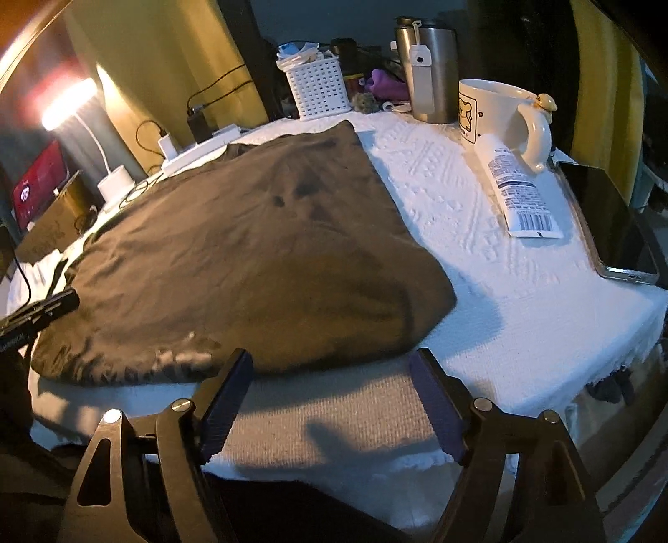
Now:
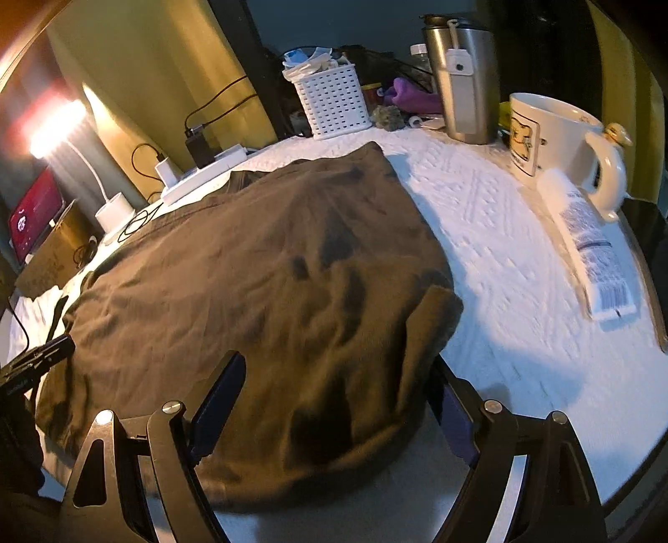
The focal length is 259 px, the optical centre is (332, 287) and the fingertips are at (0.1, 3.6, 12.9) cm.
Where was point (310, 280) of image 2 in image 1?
[284, 206]
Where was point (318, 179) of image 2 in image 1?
[299, 147]
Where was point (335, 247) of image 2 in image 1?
[306, 188]
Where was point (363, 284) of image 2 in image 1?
[325, 210]
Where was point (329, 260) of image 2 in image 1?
[300, 194]
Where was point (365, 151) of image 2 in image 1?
[339, 127]
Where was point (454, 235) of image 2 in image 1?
[398, 181]
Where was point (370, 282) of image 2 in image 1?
[331, 209]
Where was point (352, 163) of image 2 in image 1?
[328, 136]
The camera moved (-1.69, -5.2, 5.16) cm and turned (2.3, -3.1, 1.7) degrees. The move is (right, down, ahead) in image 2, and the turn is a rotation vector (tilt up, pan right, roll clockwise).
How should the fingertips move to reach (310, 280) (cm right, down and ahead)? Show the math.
Match in image 1: (284, 206)
Lens distortion: small
With the camera's turn undone = (284, 206) rotated by (-2.3, 3.1, -1.7) degrees = (297, 219)
Disparity in y = 219 - 280 = -61 px
Pixels from centre = 219 - 287 = -68 px
Depth = (focal length × move down - pixels from centre × move ahead) / disparity = (259 × (-5.2) - (-68) × 5.16) / (-61) = (-1346.8 - (-350.88)) / (-61) = -995.92 / (-61) = 16.3 cm
Right of the camera = (x - centre x) × depth / focal length = (310 - 332) × 16.3 / 259 = -1.4 cm
Down from the camera = (y - centre y) × depth / focal length = (280 - 287) × 16.3 / 259 = -0.4 cm
Offset = (right, down, depth) - fingertips = (-1.4, -0.4, 16.3) - (0.1, 3.6, 12.9) = (-1.5, -4.0, 3.4) cm
Between the fingers? no
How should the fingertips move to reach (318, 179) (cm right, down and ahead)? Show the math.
Match in image 1: (299, 147)
Lens distortion: too large to triangulate
Depth by eye ≈ 23.4 cm
Right of the camera ≈ -1.3 cm
Down from the camera ≈ -10.4 cm
Offset = (right, down, depth) - fingertips = (-1.3, -10.4, 23.4) - (0.1, 3.6, 12.9) = (-1.4, -14.0, 10.5) cm
Between the fingers? no
